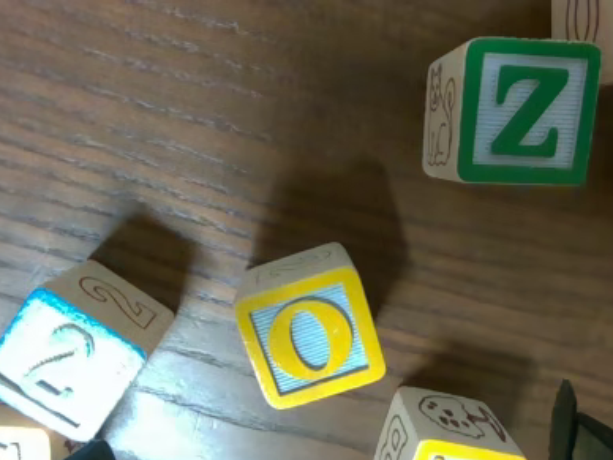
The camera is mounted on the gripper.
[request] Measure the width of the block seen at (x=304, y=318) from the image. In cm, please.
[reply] 3.0 cm
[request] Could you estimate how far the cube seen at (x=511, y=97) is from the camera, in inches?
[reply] 4.3 in
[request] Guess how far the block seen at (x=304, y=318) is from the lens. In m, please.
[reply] 0.121 m
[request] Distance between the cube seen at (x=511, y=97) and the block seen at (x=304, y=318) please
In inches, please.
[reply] 2.6 in
